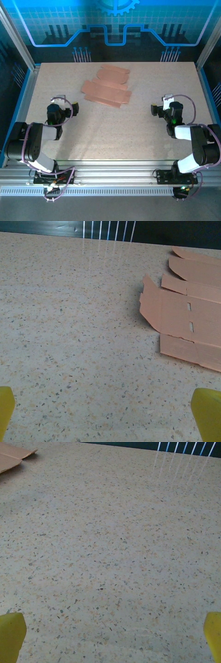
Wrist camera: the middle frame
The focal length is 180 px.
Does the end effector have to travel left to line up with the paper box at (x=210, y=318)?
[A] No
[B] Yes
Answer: [A]
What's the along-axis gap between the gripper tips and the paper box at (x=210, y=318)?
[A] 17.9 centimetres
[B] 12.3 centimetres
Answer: [A]
